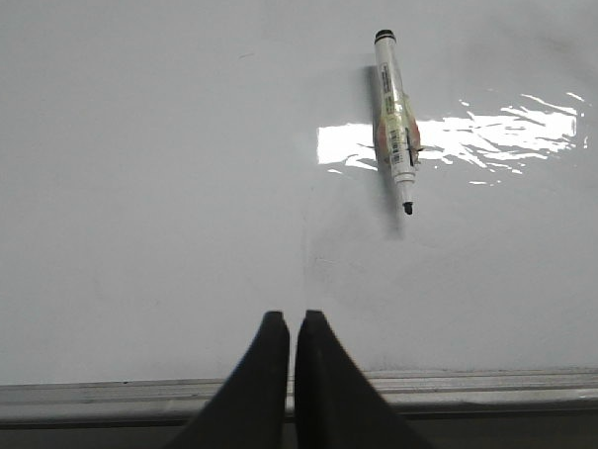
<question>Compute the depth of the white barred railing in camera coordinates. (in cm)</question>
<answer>I can't answer that: there isn't a white barred railing in the photo.</answer>
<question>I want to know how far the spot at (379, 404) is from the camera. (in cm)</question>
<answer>7.8 centimetres</answer>
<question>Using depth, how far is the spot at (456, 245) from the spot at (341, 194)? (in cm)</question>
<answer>8.1 centimetres</answer>
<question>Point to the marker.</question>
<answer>(393, 120)</answer>
